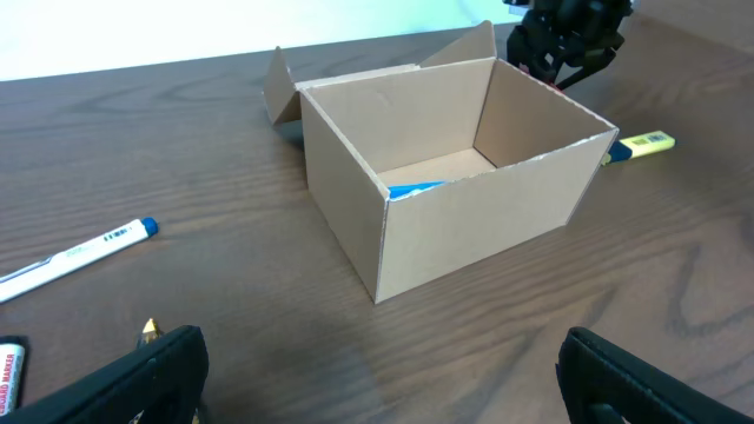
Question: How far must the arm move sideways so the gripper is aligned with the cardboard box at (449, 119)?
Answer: Right: 6.9 centimeters.

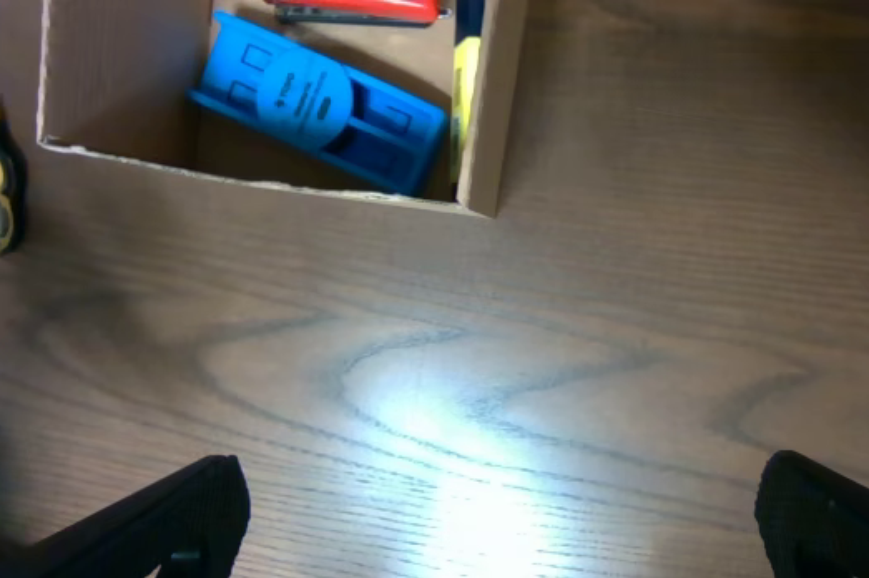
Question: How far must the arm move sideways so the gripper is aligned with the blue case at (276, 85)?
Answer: Left: 12.1 centimeters.

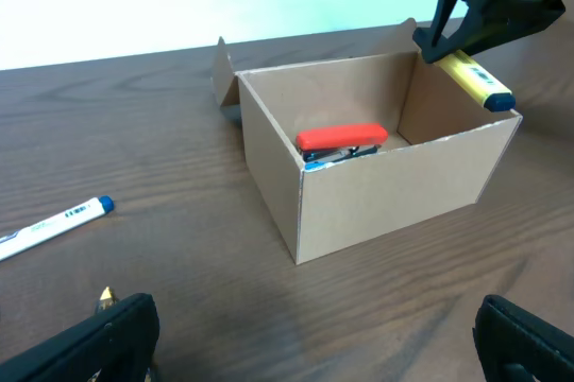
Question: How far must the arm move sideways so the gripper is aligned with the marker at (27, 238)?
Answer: Left: 21.9 centimeters.

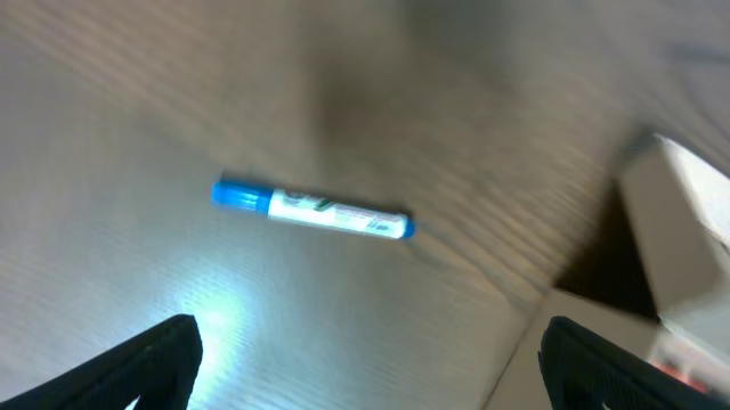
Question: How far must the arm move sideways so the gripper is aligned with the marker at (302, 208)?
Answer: Left: 4.4 centimeters.

